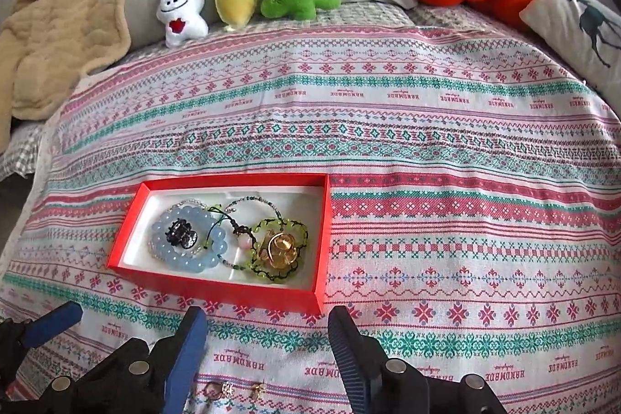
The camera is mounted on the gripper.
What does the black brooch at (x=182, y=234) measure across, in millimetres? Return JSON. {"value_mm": 27}
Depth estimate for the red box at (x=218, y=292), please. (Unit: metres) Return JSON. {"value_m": 0.206}
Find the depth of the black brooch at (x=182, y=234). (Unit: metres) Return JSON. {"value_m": 0.223}
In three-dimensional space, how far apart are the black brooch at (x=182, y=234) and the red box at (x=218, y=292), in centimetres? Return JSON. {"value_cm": 5.8}
